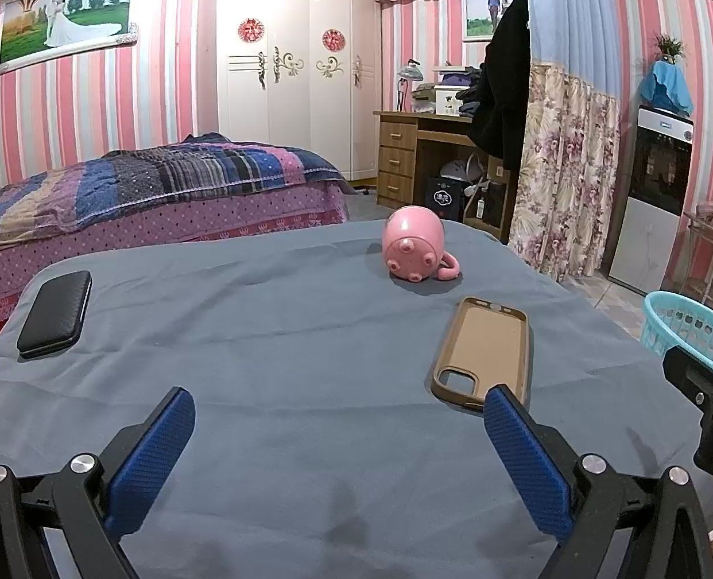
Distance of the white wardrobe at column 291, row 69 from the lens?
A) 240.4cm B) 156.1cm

A) 240.4cm

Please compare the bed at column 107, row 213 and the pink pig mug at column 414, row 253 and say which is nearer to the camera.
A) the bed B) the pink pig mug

B) the pink pig mug

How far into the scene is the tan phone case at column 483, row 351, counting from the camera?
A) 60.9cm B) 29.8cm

B) 29.8cm

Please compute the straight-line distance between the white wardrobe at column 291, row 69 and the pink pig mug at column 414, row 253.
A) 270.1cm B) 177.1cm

A) 270.1cm

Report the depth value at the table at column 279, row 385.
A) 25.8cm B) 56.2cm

A) 25.8cm

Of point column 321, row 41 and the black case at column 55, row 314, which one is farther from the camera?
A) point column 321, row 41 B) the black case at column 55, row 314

A) point column 321, row 41

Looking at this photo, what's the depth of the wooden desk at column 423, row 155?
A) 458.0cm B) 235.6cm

B) 235.6cm

